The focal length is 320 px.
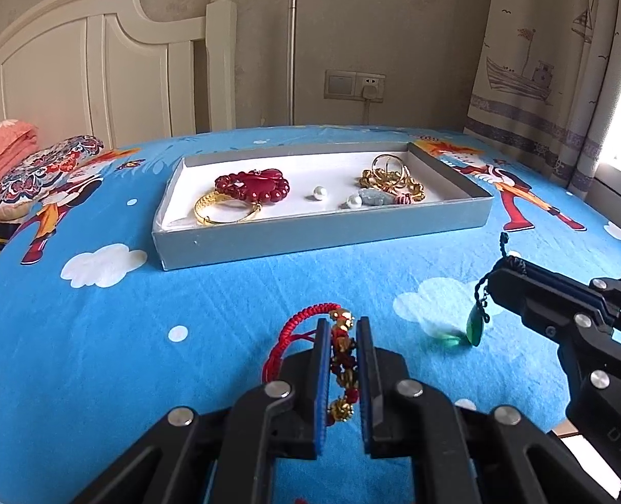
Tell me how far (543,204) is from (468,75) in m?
0.686

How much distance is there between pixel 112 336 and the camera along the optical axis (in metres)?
0.168

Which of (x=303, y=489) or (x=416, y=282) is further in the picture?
(x=416, y=282)

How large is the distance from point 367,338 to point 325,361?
0.018m

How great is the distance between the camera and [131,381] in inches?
5.65

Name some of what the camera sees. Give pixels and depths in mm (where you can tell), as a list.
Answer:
- red cord bracelet [342, 354]
- red bead bracelet [253, 182]
- gold bangle [221, 214]
- curtain [550, 42]: 426 mm
- green pendant [475, 324]: 155 mm
- grey tray [323, 234]: 236 mm

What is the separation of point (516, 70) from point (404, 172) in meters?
0.452

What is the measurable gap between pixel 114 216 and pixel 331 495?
1.060 ft

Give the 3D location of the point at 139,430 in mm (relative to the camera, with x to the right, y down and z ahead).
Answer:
(-87, 87, 121)

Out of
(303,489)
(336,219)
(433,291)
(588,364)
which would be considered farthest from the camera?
(336,219)

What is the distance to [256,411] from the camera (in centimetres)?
7.1

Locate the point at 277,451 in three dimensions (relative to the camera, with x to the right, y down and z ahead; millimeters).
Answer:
(-9, 49, 67)

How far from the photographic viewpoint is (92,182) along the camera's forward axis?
36.9 centimetres

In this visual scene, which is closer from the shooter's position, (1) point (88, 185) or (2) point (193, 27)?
(1) point (88, 185)

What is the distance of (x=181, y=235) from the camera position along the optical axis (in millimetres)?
206

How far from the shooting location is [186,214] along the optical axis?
0.908 feet

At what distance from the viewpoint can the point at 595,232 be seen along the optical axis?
0.280 metres

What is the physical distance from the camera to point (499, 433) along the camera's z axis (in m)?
0.055
